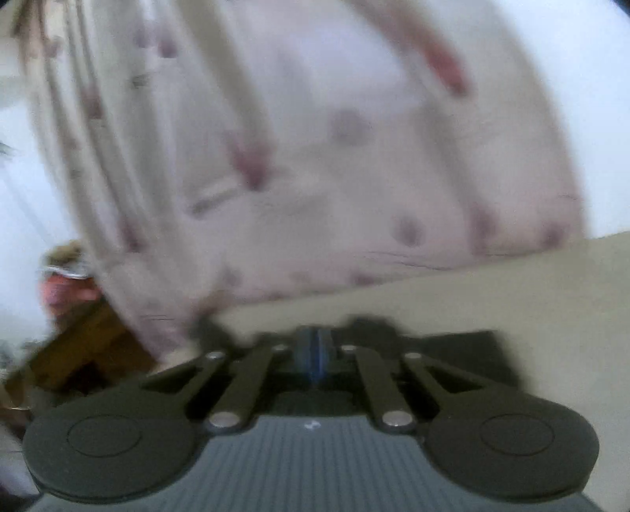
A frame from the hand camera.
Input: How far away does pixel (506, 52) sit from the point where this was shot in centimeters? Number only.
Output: 31.0
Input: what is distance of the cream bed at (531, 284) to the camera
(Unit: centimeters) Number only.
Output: 39.2
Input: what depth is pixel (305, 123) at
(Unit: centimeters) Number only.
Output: 53.4
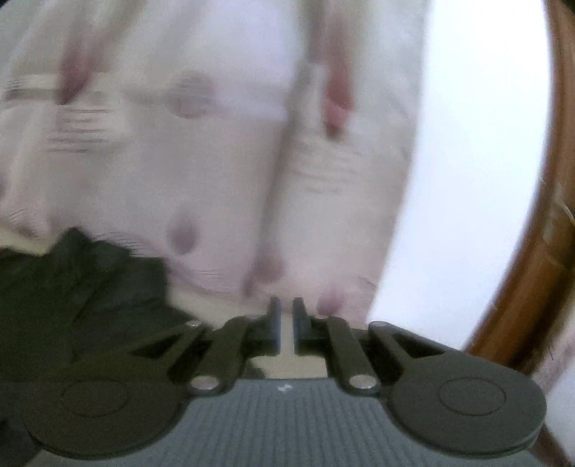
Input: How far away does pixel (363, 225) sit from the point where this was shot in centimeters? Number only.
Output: 44.4
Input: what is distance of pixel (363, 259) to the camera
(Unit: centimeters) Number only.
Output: 47.3
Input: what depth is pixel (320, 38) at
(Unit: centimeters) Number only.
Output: 30.8
